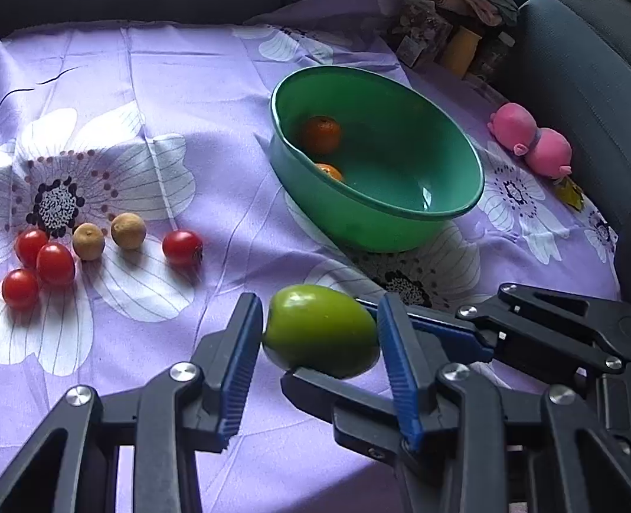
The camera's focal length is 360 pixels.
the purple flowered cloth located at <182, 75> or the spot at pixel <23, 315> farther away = the purple flowered cloth located at <182, 75>
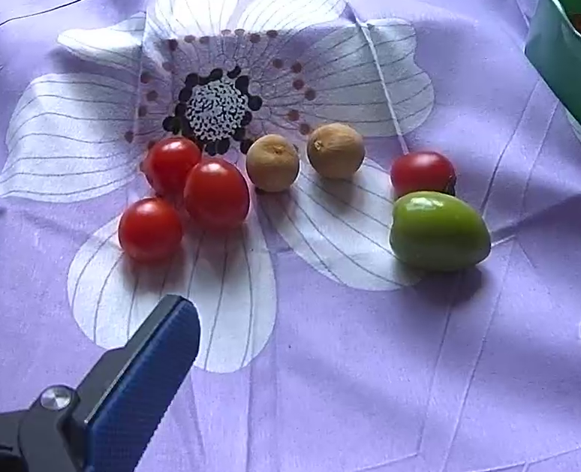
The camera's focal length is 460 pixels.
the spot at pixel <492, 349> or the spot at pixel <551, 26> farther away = the spot at pixel <551, 26>
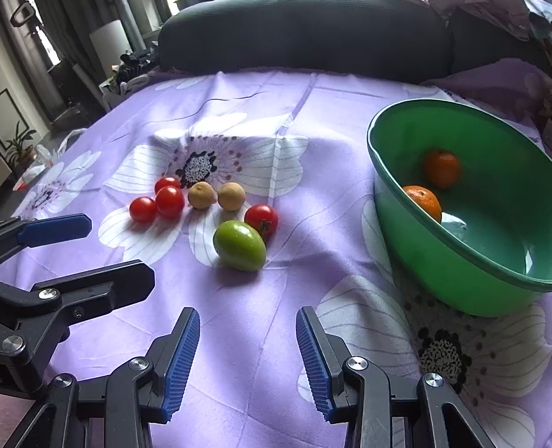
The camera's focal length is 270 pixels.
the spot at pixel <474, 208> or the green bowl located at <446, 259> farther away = the spot at pixel <474, 208>
